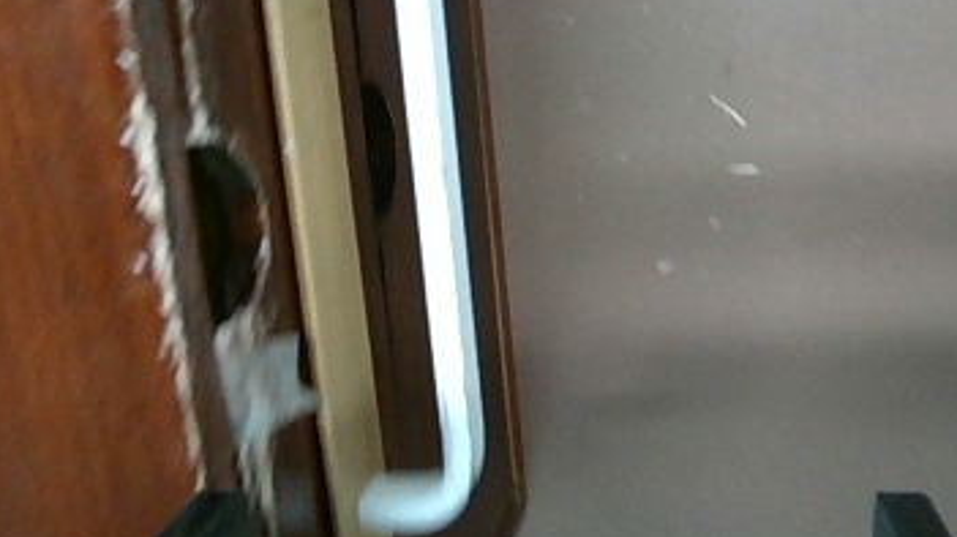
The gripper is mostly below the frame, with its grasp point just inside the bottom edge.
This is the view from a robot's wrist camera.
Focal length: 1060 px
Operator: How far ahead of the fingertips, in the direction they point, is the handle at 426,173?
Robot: 7.1 cm.
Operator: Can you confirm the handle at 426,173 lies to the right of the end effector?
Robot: No.
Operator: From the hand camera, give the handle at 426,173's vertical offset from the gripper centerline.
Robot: 4.7 cm up.
